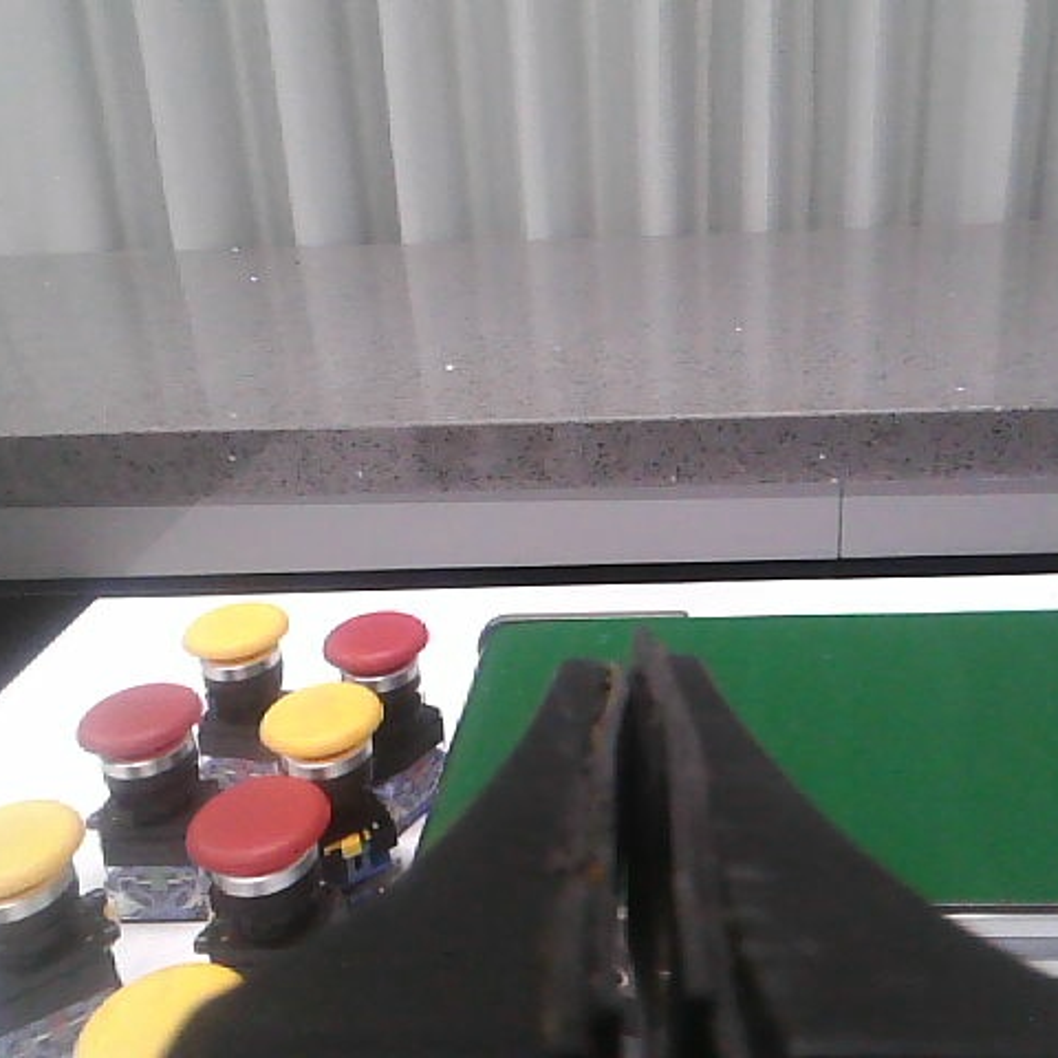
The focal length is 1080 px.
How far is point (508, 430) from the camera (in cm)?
56.4
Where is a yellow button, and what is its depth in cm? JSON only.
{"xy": [18, 847], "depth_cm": 29.7}
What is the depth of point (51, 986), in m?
0.304
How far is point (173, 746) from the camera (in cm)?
35.3
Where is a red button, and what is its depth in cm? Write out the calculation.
Position in the image: (258, 825)
Edges: (190, 826), (327, 826)
Apparent size = 327 − 190 = 137 px
Actual size ≈ 3.7 cm
Depth = focal length × actual size ÷ apparent size = 1080 × 3.7 ÷ 137 = 29.2 cm
